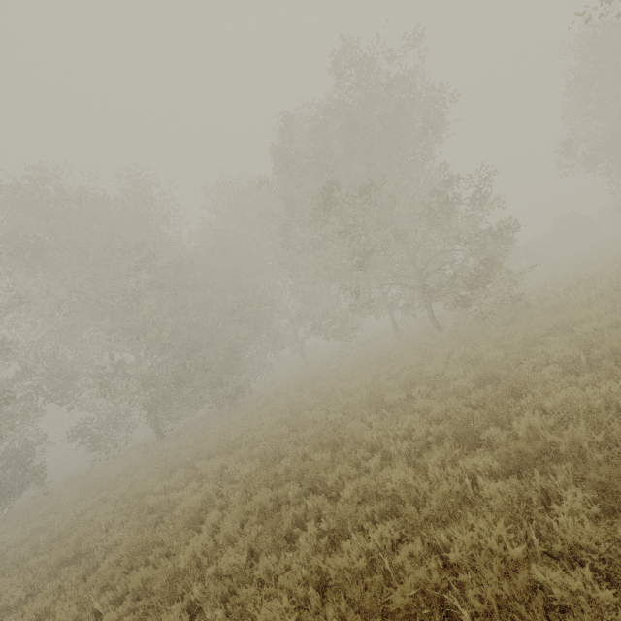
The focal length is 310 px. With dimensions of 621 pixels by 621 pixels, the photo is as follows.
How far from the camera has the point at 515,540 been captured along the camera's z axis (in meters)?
3.41

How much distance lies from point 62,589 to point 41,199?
18.5 metres

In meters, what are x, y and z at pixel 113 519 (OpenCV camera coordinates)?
(-6.27, 6.64, 9.86)

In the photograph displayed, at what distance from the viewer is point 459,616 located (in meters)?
2.70

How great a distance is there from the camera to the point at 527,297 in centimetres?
1444

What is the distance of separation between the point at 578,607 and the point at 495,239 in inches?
550

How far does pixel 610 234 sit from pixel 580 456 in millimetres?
33534

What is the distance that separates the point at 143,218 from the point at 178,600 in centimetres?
2127

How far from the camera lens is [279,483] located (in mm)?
7516

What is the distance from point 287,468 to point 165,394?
1614 cm

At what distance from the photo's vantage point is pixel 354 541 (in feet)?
13.8

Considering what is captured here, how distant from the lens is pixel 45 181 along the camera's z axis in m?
17.2

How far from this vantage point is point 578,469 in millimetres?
3984

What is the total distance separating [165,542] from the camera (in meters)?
6.59

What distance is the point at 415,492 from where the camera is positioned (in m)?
4.62

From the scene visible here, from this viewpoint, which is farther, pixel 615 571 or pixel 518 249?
pixel 518 249

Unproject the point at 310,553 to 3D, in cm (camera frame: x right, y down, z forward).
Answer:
(1, 342, 436)

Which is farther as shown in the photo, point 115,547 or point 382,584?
point 115,547

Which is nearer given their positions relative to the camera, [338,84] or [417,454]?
[417,454]

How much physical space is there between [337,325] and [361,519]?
1794 cm

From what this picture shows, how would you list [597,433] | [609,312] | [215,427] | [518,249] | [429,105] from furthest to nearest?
1. [518,249]
2. [215,427]
3. [429,105]
4. [609,312]
5. [597,433]

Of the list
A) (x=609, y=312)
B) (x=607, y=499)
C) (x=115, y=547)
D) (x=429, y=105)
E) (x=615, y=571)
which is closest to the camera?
(x=615, y=571)

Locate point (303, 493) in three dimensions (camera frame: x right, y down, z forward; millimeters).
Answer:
(-150, 3762, 6387)
